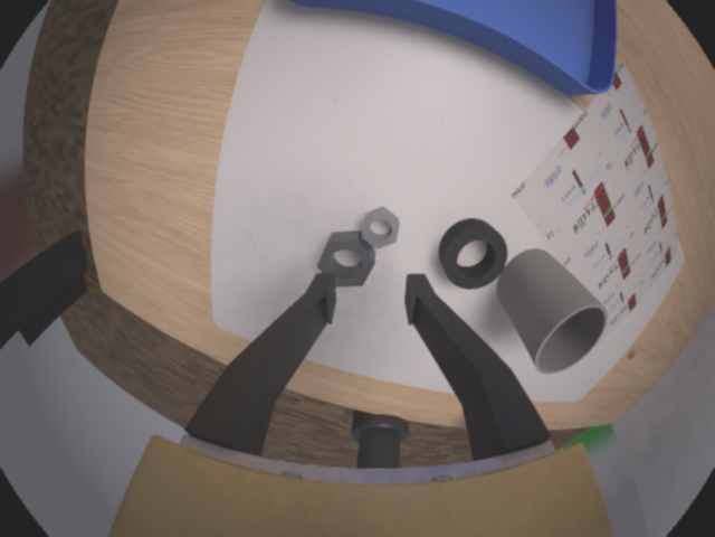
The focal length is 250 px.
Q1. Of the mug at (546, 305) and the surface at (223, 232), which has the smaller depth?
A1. The mug at (546, 305).

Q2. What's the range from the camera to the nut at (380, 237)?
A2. 19.0 cm.

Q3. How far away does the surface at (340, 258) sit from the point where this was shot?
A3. 20.9 cm.

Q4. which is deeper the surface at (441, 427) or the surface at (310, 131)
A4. The surface at (441, 427).

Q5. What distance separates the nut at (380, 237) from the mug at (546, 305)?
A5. 13.2 cm.

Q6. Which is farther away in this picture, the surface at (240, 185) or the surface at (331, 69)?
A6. The surface at (240, 185).

